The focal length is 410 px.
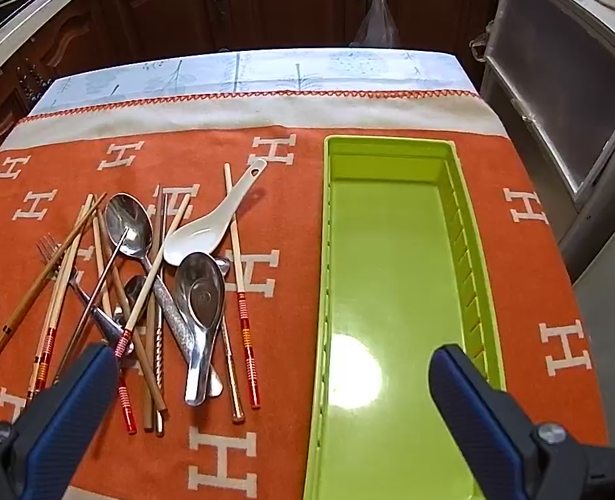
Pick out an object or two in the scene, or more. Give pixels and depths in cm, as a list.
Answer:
- small table [153,73]: 53.4 cm
- steel cabinet [570,96]: 65.3 cm

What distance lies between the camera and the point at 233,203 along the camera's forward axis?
34.6 centimetres

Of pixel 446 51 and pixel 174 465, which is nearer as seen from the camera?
pixel 174 465

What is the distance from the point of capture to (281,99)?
1.513 ft

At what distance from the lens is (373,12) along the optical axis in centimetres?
92.5

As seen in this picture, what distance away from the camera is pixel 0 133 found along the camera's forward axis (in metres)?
0.554

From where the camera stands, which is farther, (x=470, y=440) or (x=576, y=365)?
(x=576, y=365)

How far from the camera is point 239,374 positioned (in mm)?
274

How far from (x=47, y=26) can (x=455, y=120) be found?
2.683 feet

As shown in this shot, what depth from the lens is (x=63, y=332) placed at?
289 mm

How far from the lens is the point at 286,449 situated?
0.796ft

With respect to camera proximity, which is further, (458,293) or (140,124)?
(140,124)

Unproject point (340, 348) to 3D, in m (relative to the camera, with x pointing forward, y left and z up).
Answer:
(0.283, -0.024, -0.070)

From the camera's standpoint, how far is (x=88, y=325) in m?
0.294

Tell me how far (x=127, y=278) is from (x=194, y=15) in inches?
35.07

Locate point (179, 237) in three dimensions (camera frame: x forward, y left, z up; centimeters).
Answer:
(33.3, 10.9, 1.1)

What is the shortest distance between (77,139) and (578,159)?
2.810 ft

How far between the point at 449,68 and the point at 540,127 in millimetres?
397
